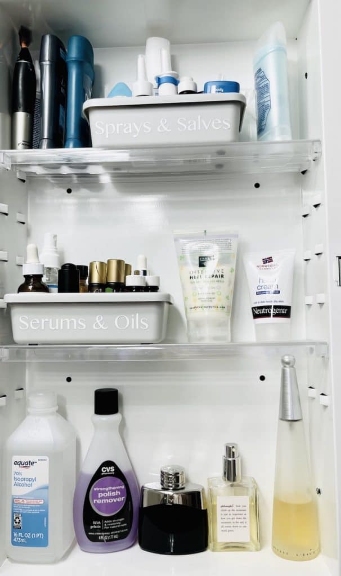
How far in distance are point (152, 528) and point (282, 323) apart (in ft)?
1.07

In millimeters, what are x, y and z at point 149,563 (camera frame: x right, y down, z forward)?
(-27, 352, 631)

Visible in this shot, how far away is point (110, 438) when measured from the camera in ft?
2.29

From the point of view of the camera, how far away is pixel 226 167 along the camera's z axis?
738 mm

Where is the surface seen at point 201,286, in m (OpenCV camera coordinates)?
(0.04, 0.00, 0.68)

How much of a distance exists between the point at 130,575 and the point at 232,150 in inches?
21.7

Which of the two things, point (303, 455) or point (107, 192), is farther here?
point (107, 192)

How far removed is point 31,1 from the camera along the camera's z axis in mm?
673

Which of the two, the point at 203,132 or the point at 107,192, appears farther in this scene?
the point at 107,192

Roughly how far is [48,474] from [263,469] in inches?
12.2

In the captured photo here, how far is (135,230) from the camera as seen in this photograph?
0.77 metres

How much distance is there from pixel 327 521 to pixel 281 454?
0.09 meters

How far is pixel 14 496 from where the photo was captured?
2.14 feet

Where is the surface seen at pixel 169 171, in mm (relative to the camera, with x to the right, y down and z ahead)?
(-2, -176, 745)

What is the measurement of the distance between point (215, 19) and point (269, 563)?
2.44ft

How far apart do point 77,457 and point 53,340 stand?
0.71 feet

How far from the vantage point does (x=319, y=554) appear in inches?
25.3

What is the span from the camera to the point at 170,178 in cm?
77

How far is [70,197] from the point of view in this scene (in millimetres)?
785

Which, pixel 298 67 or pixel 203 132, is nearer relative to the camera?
pixel 203 132

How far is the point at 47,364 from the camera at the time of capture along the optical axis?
2.51 ft
